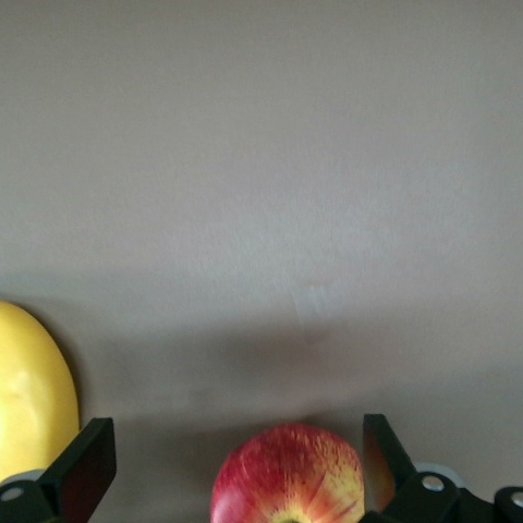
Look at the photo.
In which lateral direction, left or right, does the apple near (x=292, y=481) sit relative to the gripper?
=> right
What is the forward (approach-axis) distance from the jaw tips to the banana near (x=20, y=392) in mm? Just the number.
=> 34
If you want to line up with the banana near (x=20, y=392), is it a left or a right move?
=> left
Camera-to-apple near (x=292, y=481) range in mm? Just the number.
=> 168
